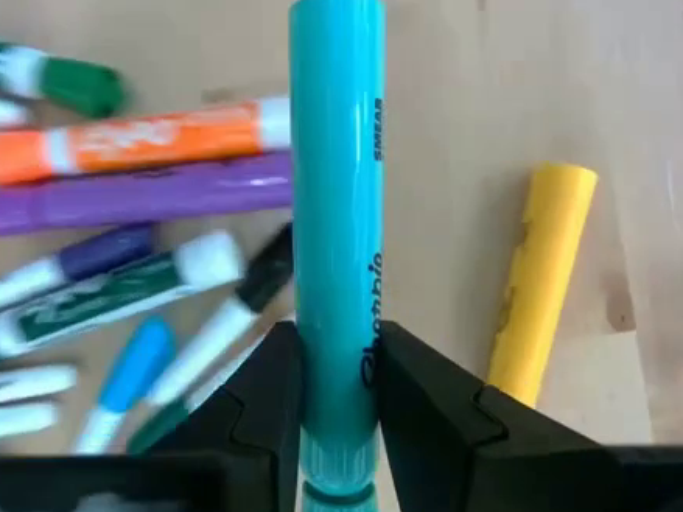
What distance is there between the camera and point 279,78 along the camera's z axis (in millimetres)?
175

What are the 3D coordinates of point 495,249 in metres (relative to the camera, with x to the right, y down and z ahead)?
(0.053, -0.002, 0.180)

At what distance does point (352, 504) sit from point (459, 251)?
0.343 ft

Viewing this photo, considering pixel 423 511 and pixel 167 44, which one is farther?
pixel 167 44

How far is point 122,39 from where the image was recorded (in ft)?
0.570

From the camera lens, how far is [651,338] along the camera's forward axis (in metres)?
0.182

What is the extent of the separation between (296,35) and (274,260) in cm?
9.0

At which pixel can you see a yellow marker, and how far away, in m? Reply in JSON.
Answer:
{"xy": [537, 282], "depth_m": 0.167}

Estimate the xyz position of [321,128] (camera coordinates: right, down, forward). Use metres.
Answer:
(-0.004, -0.023, 0.090)

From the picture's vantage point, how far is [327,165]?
9.1 centimetres

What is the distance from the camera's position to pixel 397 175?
0.178 m

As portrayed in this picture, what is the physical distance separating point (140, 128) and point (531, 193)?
0.130 m

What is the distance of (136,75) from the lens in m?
0.175

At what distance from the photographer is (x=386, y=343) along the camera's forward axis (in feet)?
0.309

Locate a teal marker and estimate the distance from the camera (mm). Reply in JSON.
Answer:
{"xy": [336, 171], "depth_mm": 91}

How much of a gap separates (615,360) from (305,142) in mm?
147

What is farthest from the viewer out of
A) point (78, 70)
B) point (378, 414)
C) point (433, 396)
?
point (78, 70)

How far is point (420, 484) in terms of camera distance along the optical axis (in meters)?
0.077

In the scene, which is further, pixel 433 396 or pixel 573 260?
pixel 573 260
